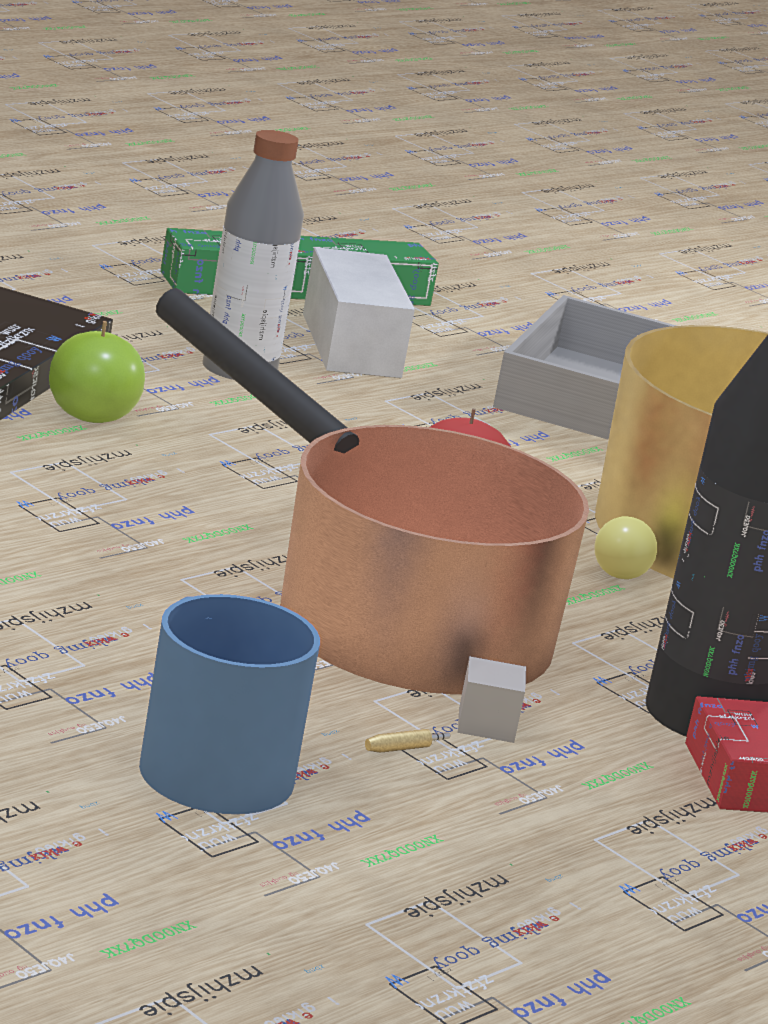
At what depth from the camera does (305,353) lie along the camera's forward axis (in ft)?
6.77

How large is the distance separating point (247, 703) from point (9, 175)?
104.3cm

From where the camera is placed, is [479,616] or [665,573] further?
[665,573]

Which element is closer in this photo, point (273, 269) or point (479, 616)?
point (479, 616)

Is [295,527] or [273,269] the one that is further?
[273,269]

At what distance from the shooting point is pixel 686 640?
157.6 cm

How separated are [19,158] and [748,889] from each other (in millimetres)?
1178

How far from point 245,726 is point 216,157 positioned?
1.17 m

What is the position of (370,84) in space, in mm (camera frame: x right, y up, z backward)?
(-14, 431, -2821)

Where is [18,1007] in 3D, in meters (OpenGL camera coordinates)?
(-0.161, -0.218, -1.233)

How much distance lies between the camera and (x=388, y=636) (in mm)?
1575

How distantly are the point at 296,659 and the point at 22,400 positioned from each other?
52.8cm

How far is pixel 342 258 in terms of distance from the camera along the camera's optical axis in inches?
82.93

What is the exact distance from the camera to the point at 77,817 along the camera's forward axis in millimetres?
1392

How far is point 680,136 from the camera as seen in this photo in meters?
2.84

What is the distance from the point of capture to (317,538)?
5.207 feet

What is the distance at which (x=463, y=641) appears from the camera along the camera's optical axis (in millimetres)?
1575
